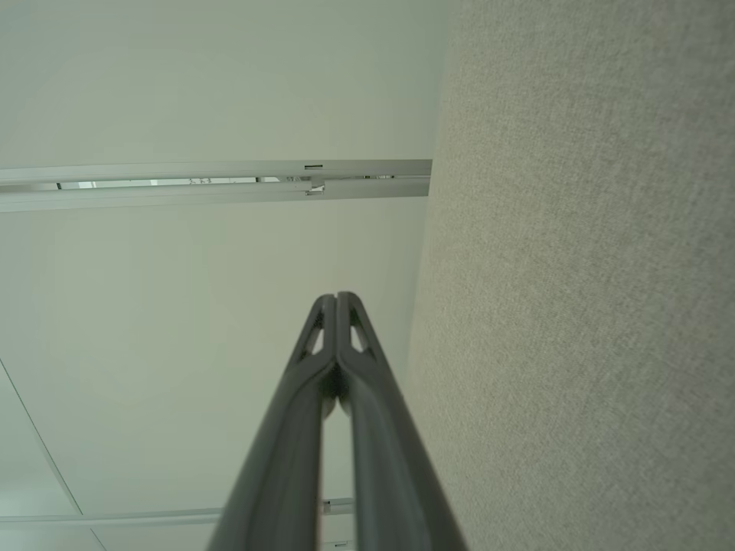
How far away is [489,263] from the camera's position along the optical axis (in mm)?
263

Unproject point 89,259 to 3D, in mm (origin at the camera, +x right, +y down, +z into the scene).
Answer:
(-513, -29, 637)

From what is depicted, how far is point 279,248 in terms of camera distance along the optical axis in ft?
2.316

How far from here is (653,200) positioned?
148 millimetres

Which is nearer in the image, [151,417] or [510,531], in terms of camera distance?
[510,531]

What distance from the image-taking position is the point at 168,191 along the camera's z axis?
0.611 meters

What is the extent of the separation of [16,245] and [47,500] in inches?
30.22

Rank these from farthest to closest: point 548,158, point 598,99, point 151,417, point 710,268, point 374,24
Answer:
point 151,417, point 374,24, point 548,158, point 598,99, point 710,268

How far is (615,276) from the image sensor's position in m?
0.166

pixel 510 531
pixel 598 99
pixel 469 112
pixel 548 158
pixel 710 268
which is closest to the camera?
pixel 710 268

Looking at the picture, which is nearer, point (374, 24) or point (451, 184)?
point (451, 184)

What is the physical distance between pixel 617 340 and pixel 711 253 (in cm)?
5.1

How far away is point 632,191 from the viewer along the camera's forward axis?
6.16 inches

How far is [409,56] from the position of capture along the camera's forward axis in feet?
1.991

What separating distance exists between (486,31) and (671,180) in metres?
0.189

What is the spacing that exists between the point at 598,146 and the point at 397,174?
533 mm

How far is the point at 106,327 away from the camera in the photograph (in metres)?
0.704

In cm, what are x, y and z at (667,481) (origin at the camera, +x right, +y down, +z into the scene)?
(11.0, 7.6, 14.6)

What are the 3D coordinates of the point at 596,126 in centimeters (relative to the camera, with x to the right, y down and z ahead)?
(9.9, -6.5, 17.3)

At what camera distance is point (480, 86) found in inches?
10.88

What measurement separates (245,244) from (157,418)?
497 millimetres

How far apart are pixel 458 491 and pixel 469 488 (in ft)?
0.092
